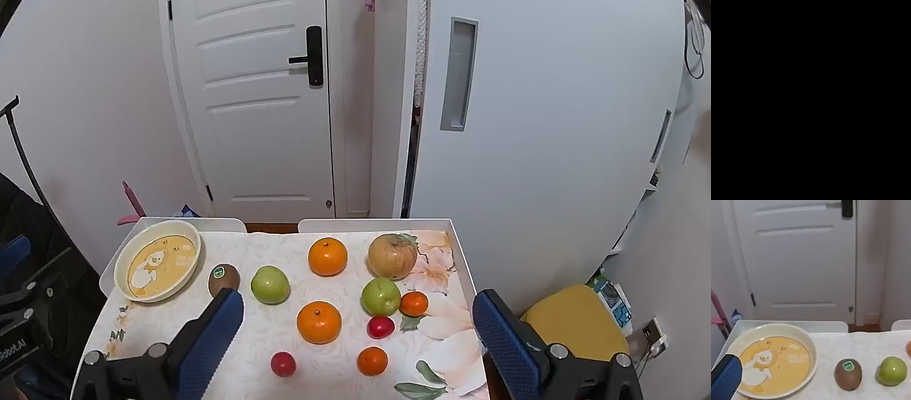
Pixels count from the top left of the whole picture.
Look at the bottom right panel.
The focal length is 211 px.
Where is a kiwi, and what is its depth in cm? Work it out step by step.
Location: (848, 374)
Edge pixels: (833, 375), (862, 375)
Size in pixels = 862 − 833 = 29 px
Real size ≈ 5.1 cm
Distance = focal length × real size / size in pixels = 211 × 5.1 / 29 = 37.1 cm
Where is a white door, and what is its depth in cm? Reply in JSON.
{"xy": [795, 206], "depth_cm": 112.1}
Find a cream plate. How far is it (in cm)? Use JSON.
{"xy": [804, 342], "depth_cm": 44.8}
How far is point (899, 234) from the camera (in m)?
0.957
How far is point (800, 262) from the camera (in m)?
1.320
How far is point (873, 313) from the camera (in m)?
1.543
